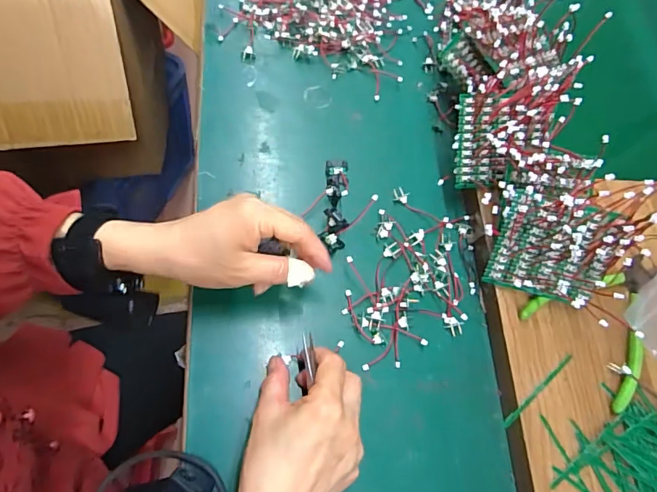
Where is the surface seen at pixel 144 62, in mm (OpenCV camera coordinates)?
(-261, -261, 641)

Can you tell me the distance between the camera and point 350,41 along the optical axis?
49.9 centimetres

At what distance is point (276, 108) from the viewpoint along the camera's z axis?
462 millimetres

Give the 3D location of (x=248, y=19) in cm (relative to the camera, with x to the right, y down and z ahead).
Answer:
(-8.7, -24.9, 49.7)

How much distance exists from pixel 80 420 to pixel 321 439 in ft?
0.948

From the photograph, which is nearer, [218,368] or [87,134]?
[218,368]

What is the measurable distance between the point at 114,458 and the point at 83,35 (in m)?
0.480

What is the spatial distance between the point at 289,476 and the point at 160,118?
0.638 meters

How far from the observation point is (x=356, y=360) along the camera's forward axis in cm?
37.4

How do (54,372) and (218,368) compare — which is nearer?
(218,368)

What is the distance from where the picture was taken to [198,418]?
13.66 inches

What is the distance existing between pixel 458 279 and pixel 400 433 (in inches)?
5.61

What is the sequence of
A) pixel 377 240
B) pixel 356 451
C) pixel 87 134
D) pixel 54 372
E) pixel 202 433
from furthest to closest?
pixel 87 134 > pixel 54 372 > pixel 377 240 > pixel 202 433 > pixel 356 451

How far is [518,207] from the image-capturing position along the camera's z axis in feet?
1.185

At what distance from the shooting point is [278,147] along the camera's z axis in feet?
1.461

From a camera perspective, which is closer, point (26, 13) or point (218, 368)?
point (218, 368)

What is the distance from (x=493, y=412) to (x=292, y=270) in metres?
0.208

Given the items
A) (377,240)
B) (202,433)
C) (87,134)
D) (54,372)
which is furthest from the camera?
(87,134)

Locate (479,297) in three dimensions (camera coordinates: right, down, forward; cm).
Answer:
(13.7, 4.6, 41.5)

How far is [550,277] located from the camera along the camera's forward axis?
374 mm

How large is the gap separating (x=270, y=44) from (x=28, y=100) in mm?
285

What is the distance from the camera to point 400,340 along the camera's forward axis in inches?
15.18

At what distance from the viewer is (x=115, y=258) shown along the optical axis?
0.314 meters
